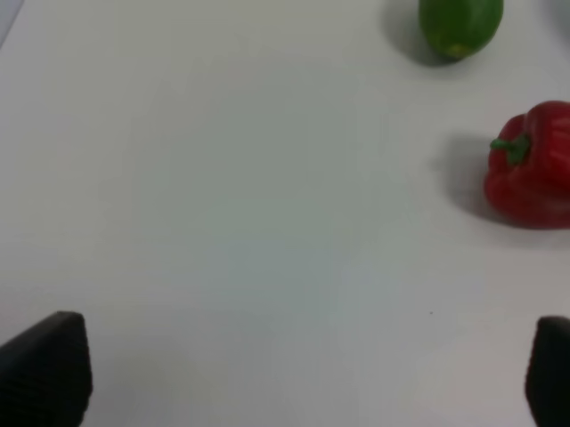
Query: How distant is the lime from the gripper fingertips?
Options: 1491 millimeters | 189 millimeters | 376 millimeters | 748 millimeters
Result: 376 millimeters
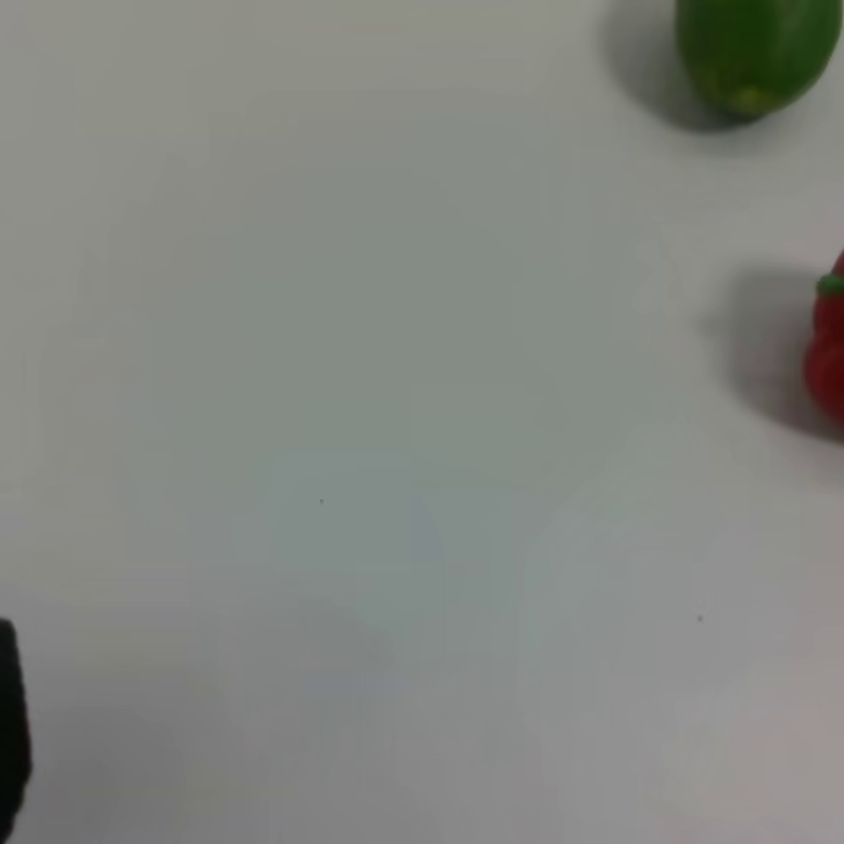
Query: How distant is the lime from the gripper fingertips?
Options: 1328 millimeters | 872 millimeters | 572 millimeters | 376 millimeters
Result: 376 millimeters
